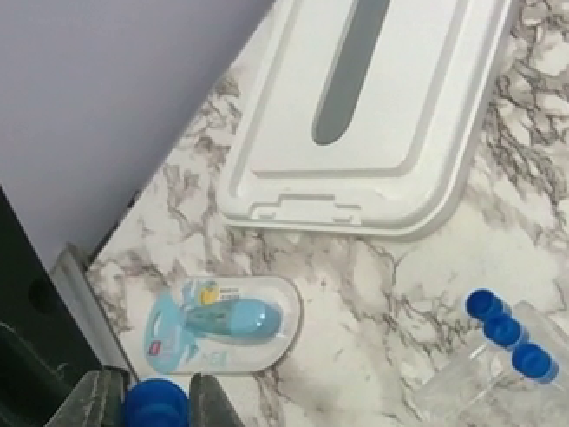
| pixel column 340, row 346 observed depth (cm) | 48.0 |
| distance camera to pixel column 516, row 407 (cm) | 39.0 |
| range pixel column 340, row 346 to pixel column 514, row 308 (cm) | 11.2 |
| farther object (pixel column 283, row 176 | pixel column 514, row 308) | pixel column 283, row 176 |
